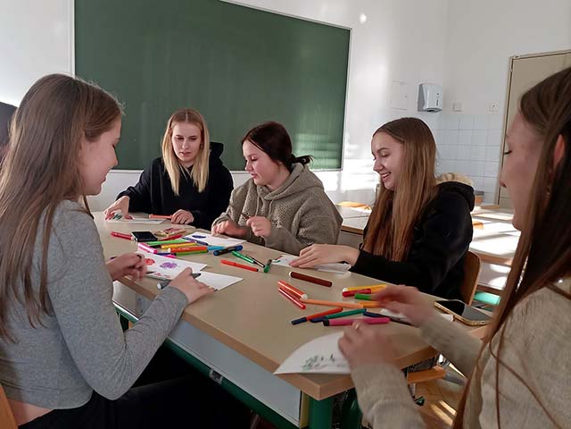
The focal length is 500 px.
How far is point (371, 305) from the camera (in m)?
1.118
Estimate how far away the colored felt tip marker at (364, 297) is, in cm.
116.1
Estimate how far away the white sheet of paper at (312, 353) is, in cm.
81.5
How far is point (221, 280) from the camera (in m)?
1.271
